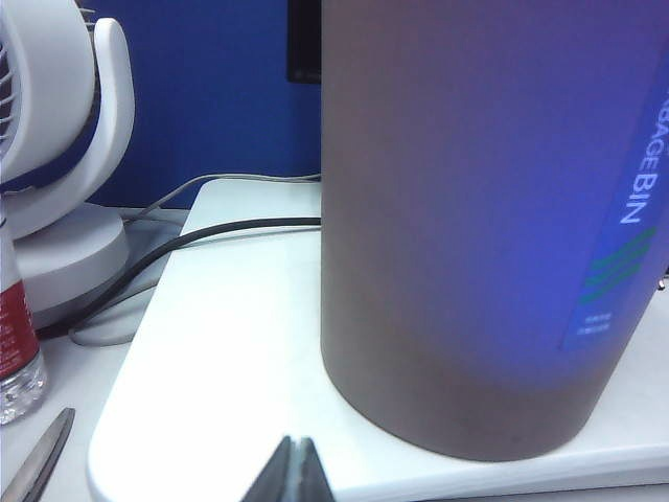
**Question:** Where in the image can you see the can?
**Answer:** x=491, y=231

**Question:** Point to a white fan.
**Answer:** x=61, y=94

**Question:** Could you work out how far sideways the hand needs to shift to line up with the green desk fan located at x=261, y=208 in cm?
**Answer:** not in the image

